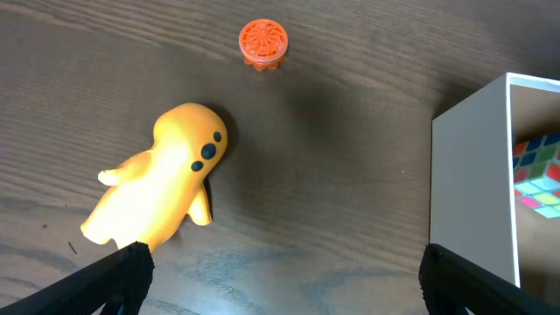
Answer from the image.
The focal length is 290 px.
Determine whether the yellow figure toy is within 30 cm of the end-effector fingertips. Answer yes or no.
Yes
Need the left-right offset of the cube wrt the fingertips.
23 cm right
Teleop check — nudging the hand 10 cm forward, would it still be short of the cube? Answer yes or no.
Yes
